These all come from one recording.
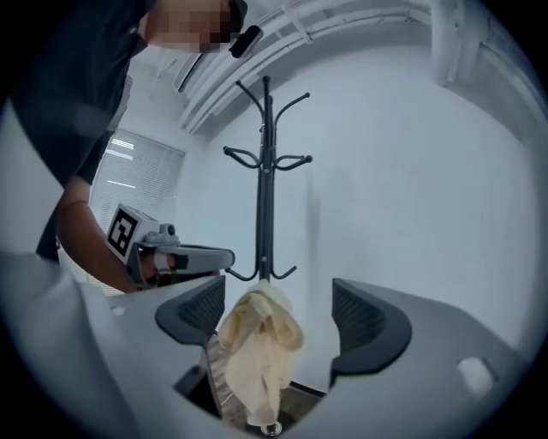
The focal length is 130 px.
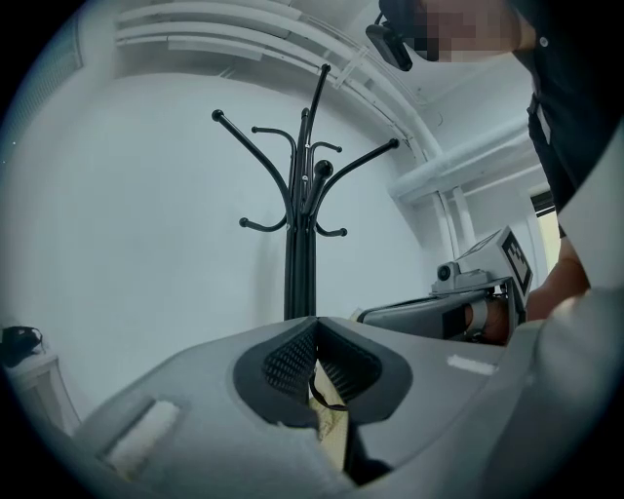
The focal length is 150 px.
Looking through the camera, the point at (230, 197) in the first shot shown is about 1.153 m away.
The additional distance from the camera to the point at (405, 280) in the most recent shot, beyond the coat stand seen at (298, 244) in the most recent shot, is 0.829 m.
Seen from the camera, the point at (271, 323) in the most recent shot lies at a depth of 0.554 m.
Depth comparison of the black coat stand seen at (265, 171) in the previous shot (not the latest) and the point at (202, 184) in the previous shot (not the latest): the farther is the point at (202, 184) in the previous shot (not the latest).
